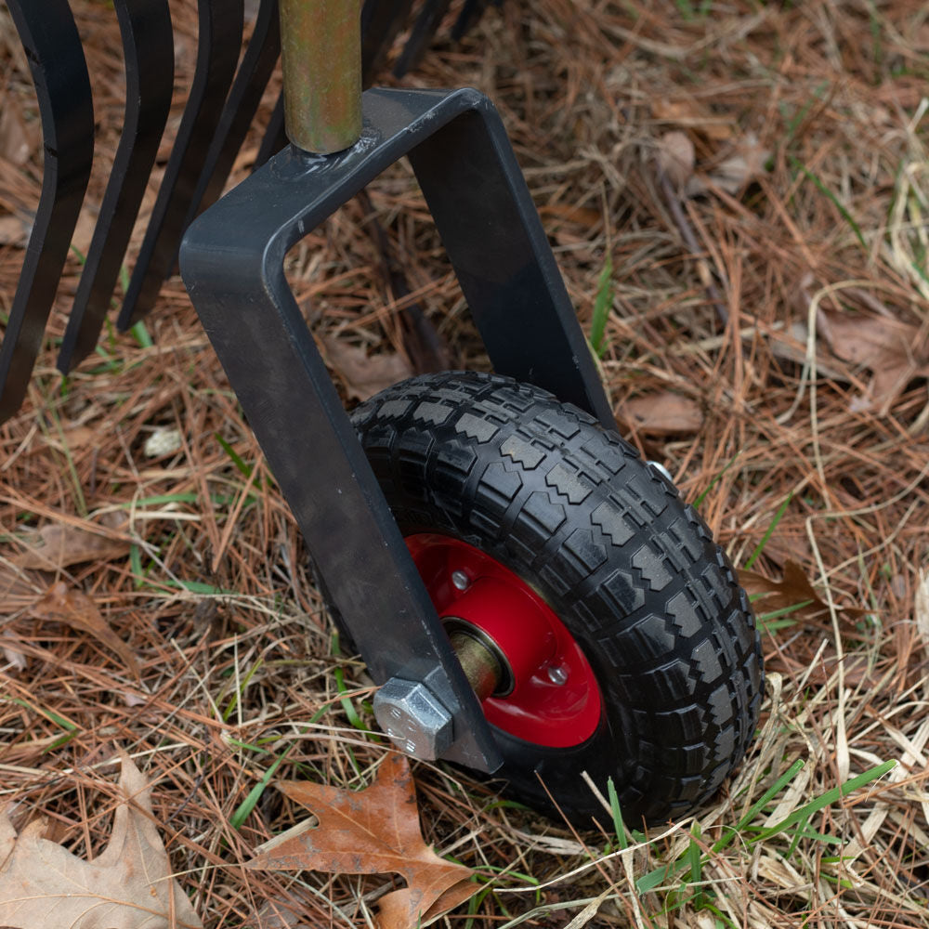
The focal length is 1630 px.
At full length, the wheel at 571,591 measures close to 23.5 cm.
Along its longest axis, the black metal bracket at 306,386 measures 30.7 cm.
The width of the black metal bracket at 306,386 is 17.1 cm.
The range from the camera to the wheel at 571,591 is 73.5 cm.
The estimated width of the green grass blade at 826,801 is 0.5 cm.
